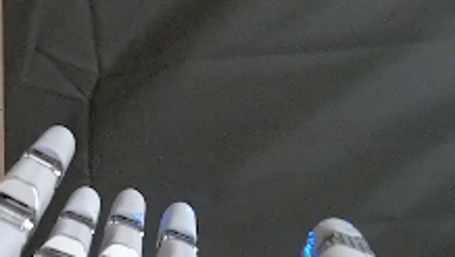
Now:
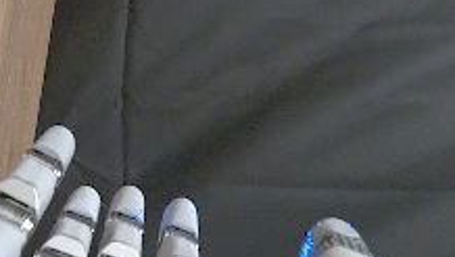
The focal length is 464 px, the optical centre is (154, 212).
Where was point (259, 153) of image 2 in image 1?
[231, 24]
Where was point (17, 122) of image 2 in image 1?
out of view
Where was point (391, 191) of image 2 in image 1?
[360, 48]
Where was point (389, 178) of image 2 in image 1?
[357, 35]
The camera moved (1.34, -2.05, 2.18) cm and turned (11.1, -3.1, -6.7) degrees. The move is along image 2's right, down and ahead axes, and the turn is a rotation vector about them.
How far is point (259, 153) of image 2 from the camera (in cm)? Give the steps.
Match in image 1: (231, 24)
Lens distortion: small, but non-square pixels can throw off triangulation
Depth ≈ 58.0 cm
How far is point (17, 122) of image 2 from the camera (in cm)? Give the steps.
Match in image 1: out of view, so can't triangulate
Depth ≈ 44.4 cm
